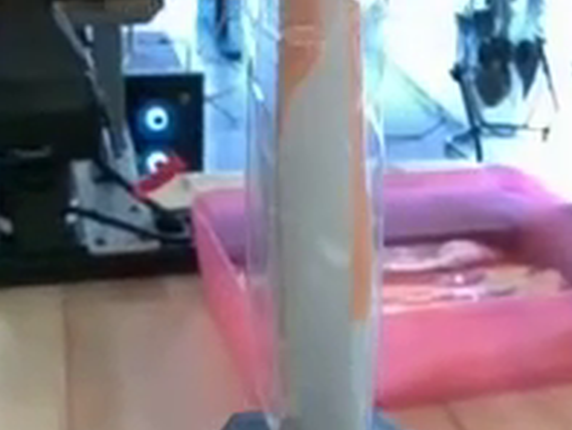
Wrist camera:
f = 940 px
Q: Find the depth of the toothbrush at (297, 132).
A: roughly 0.083m
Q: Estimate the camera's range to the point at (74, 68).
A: roughly 0.590m
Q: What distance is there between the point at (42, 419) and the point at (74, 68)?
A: roughly 0.218m
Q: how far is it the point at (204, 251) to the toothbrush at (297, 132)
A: roughly 0.535m
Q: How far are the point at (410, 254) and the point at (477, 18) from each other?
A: roughly 3.123m
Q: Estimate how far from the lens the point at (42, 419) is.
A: roughly 0.513m
